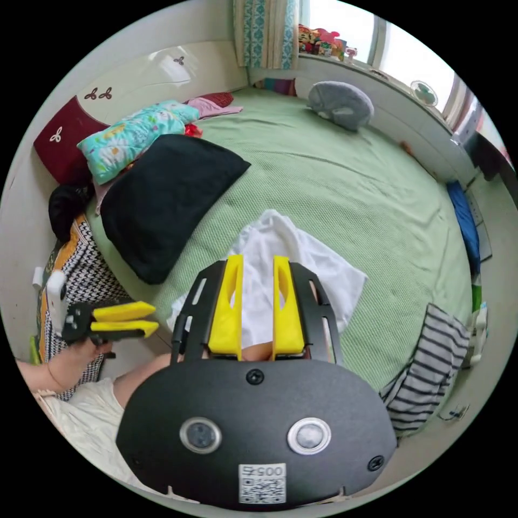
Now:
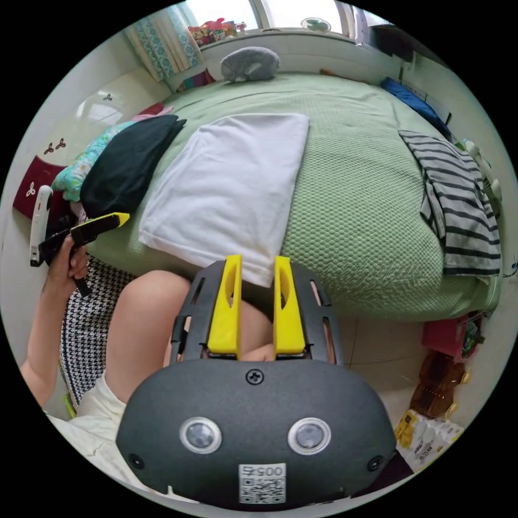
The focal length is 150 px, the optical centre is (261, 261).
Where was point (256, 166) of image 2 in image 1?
hidden
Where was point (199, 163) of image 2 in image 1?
[247, 278]
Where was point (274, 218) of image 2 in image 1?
hidden
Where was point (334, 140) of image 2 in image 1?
[370, 317]
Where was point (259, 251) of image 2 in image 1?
hidden
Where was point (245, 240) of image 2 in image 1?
hidden
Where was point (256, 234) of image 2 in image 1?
hidden
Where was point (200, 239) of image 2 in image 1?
hidden
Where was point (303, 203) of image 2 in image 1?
hidden
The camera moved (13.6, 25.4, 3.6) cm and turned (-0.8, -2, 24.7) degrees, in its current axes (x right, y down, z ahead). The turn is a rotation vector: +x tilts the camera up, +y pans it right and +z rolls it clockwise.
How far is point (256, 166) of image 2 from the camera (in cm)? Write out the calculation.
In image 1: hidden, so can't triangulate
Depth by eye: about 23.5 cm
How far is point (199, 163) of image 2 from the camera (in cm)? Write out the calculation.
In image 1: (247, 278)
Lens distortion: too large to triangulate
Depth by eye: about 27.6 cm
